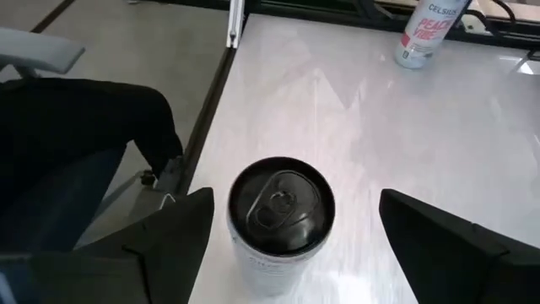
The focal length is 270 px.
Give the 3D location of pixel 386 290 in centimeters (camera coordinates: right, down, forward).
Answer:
(11.4, 13.4, 26.9)

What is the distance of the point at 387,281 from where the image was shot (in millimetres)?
274

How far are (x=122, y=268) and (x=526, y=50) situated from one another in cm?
73.3

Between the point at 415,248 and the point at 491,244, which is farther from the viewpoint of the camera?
the point at 415,248

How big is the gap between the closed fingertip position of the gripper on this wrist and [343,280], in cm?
20.5

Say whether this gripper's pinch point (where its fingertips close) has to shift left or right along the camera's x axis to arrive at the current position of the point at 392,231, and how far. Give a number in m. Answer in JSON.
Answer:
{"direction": "right", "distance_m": 0.032}

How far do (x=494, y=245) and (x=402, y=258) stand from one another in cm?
3.2

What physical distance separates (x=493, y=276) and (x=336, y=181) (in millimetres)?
281

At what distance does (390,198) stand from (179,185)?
10.50 inches

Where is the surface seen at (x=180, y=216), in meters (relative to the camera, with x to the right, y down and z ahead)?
(-0.026, 0.018, 0.077)

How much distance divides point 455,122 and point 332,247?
277mm

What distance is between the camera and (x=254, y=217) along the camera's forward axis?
5.56 inches

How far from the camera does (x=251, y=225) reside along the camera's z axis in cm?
14.0

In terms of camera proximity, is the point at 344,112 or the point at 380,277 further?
the point at 344,112

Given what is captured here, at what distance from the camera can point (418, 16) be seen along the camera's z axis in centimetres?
40.7

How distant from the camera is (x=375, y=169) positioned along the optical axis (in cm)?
35.0

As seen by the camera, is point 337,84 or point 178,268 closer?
point 178,268

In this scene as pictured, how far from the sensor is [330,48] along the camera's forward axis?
494mm

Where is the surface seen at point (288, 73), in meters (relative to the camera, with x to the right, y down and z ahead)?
(0.028, -0.131, 0.447)

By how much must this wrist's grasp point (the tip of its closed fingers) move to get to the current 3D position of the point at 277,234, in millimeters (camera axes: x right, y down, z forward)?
(-8, 22, 28)

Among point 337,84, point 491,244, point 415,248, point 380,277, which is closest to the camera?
point 491,244

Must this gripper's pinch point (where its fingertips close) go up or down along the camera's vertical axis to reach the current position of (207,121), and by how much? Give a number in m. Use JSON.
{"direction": "up", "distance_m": 0.063}

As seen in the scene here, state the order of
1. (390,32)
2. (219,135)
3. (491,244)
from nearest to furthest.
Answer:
(491,244)
(219,135)
(390,32)

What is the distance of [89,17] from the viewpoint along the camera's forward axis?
1.127 meters

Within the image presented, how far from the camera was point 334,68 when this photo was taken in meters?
0.461

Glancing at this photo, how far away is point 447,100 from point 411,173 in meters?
0.168

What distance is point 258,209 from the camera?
142 millimetres
